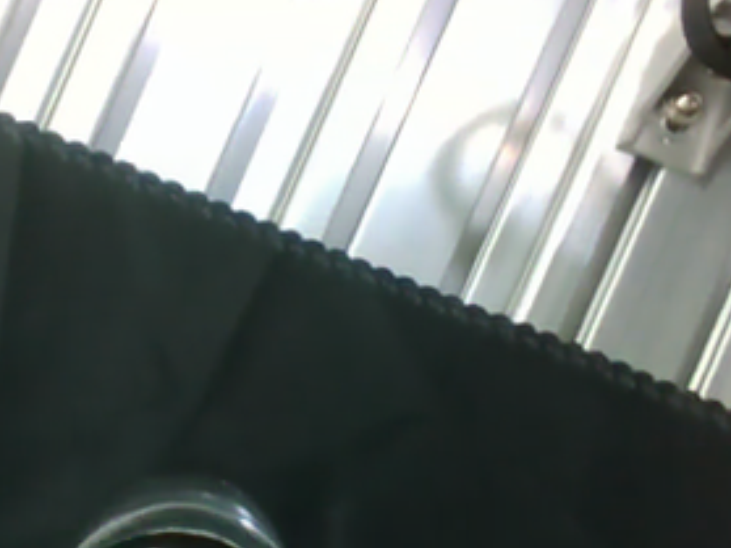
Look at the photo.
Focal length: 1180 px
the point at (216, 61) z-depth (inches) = 14.7
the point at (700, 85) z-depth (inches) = 15.2
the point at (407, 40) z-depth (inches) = 15.1
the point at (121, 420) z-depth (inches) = 14.2
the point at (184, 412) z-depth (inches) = 14.4
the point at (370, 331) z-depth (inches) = 14.8
